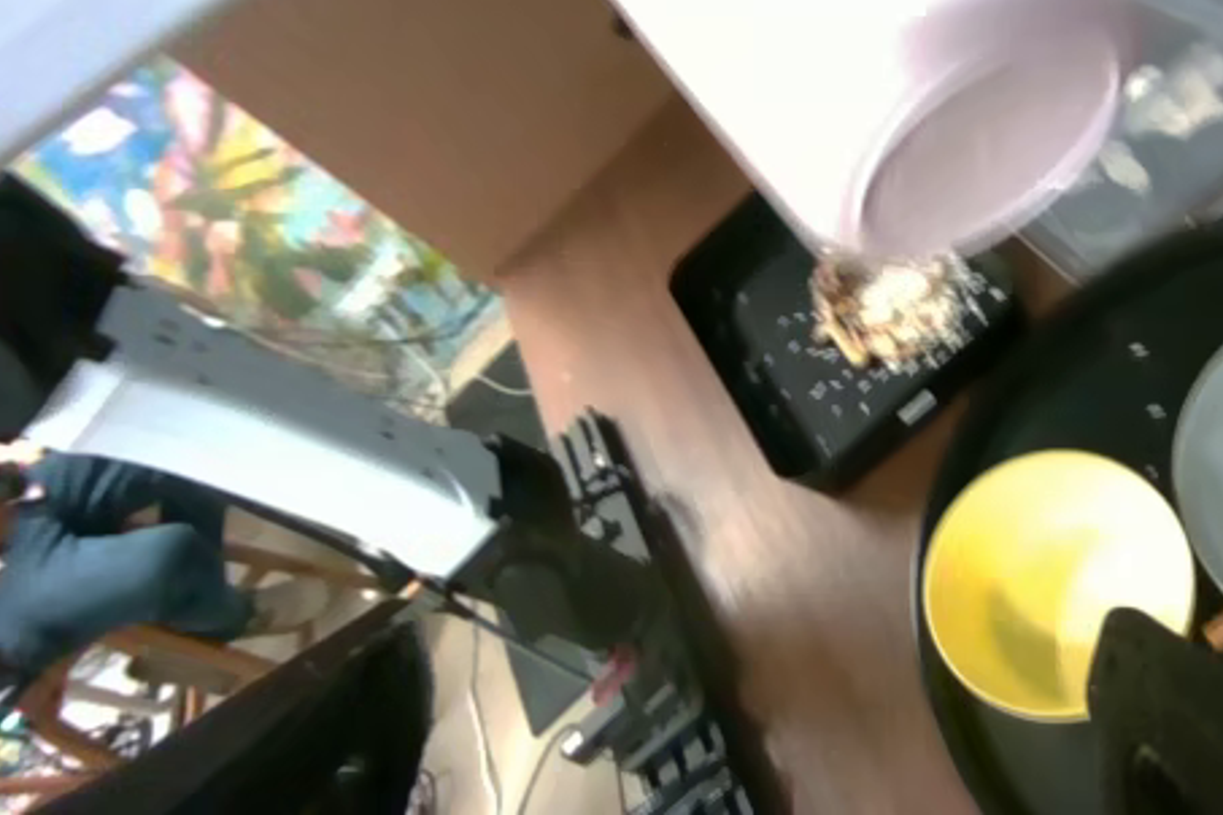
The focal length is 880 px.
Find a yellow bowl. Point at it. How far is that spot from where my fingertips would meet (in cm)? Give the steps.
Where the fingertips would meet: pixel (743, 649), depth ≈ 9.5 cm
Yellow bowl: pixel (1056, 549), depth ≈ 42.8 cm
Ahead = object depth − fingertip depth = 42.8 − 9.5 = 33.3 cm
Right of the fingertips ≈ 15.3 cm
Down from the fingertips ≈ 7.4 cm
Distance = √(ahead² + right² + down²) = √(33.3² + 15.3² + 7.4²) = 37.4 cm
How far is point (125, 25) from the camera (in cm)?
27.9
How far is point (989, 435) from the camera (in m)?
0.50
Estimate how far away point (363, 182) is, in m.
0.88
